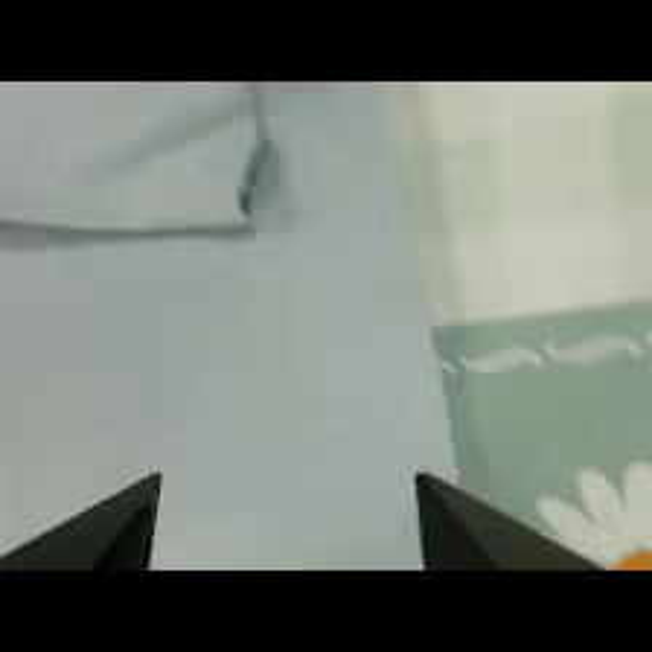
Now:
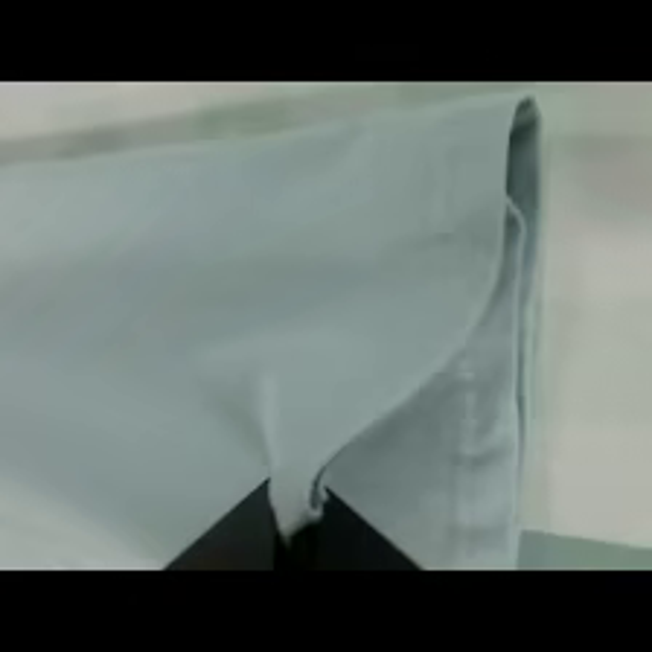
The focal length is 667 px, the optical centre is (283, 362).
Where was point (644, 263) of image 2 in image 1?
out of view
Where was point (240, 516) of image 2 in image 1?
on the gripper
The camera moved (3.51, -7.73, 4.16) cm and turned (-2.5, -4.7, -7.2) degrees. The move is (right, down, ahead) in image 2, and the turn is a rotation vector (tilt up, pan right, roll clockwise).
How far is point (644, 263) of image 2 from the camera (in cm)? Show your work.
In image 1: out of view, so can't triangulate
Depth: about 19.6 cm
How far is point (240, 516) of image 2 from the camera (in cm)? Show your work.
In image 1: it moves with the camera, so can't triangulate
Depth: about 16.2 cm
